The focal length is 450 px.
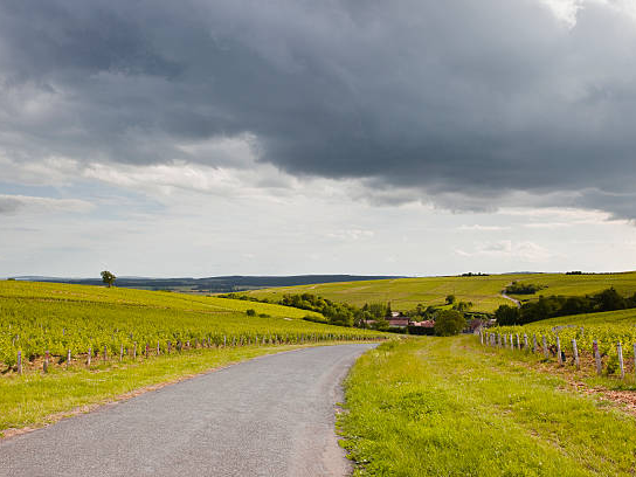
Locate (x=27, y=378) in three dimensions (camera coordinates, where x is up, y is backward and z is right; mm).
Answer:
(-6650, -20823, -13802)

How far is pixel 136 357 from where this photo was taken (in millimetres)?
32800

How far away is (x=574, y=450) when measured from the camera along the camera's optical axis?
954 cm

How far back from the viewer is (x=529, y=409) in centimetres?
1329

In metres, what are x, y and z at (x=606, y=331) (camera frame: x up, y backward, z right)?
(-6.51, -31.60, 20.10)

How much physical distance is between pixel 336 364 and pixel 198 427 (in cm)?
2005

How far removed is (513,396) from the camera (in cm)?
1505

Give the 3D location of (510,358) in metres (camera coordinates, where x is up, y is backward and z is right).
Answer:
(-7.99, -29.94, 12.76)

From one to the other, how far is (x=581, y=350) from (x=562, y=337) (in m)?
3.68

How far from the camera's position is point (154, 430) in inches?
425

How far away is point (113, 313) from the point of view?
5987 cm

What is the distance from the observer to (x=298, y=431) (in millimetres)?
11331

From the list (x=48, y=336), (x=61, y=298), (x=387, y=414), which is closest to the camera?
(x=387, y=414)

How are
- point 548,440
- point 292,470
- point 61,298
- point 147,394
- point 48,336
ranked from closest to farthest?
point 292,470
point 548,440
point 147,394
point 48,336
point 61,298

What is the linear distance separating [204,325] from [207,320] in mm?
8934

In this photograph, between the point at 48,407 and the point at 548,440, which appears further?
the point at 48,407

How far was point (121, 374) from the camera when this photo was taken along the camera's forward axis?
851 inches

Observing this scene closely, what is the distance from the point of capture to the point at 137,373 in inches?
870

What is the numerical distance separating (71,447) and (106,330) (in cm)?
3632

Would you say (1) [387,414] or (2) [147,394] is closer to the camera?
(1) [387,414]

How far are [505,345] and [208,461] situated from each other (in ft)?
109

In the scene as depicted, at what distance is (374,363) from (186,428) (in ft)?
61.8

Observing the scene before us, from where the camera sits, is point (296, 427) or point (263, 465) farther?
point (296, 427)
